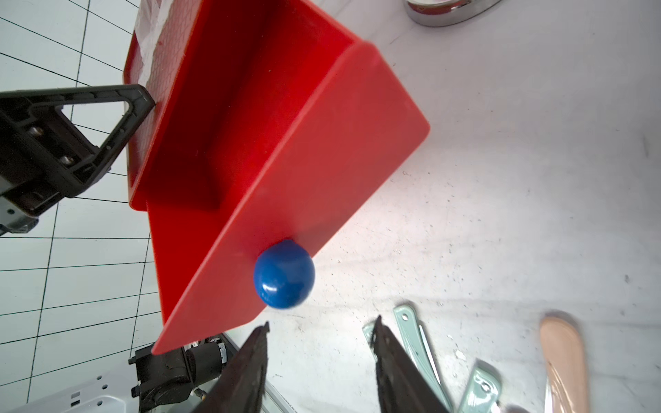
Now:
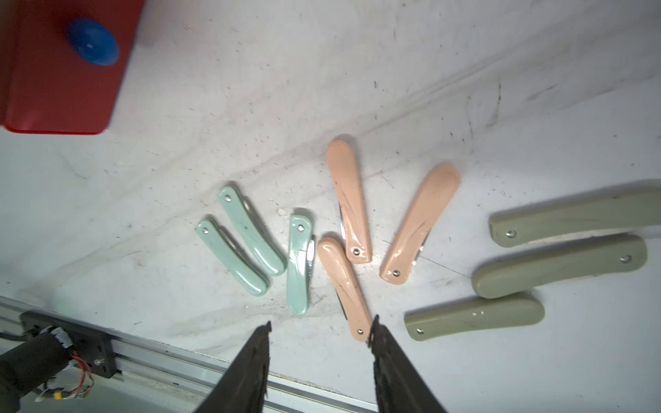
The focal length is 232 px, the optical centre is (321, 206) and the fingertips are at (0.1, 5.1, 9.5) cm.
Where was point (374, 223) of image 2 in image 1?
out of view
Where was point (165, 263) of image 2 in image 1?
[321, 339]
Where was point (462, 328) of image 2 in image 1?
out of view
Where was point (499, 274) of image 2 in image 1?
out of view
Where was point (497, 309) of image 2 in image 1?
out of view
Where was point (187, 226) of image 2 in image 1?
[352, 319]
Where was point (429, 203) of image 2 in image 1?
out of view
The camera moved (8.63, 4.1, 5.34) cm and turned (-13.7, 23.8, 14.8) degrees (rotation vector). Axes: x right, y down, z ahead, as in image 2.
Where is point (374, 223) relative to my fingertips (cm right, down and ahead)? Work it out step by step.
Same point in image 1: out of view, so can't triangulate
Depth ≈ 20.1 cm
Right of the camera = (x − centre x) × depth ÷ focal length = (374 − 321) × 20.1 ÷ 232 = 4.6 cm
Down from the camera = (y − centre y) × depth ÷ focal length = (223 − 206) × 20.1 ÷ 232 = 1.5 cm
Offset = (right, down, depth) − fingertips = (4.6, 1.5, 20.1) − (0.1, 5.1, 9.5) = (4.5, -3.6, 10.6) cm
Is that point where the fingertips would close? no
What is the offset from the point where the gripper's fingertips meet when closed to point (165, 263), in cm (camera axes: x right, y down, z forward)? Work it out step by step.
Same point in image 1: (321, 339)
Lens distortion: small
With the camera's turn undone = (321, 339) rotated by (13.7, -23.8, -14.8) degrees = (252, 286)
Disparity in x = 252 − 165 = 87 px
Pixels from centre = 252 − 321 = -69 px
Depth = (focal length × move right − pixels from centre × move ahead) ÷ disparity = (232 × 8.63 − (-69) × 5.34) ÷ 87 = (2002.16 − (-368.46)) ÷ 87 = 2370.62 ÷ 87 = 27.2 cm
Right of the camera ≈ -18.3 cm
Down from the camera ≈ 6.3 cm
Offset = (right, down, depth) − fingertips = (-18.3, 6.3, 27.2) − (0.1, 5.1, 9.5) = (-18.4, 1.2, 17.7) cm
Is that point where the fingertips would close? no
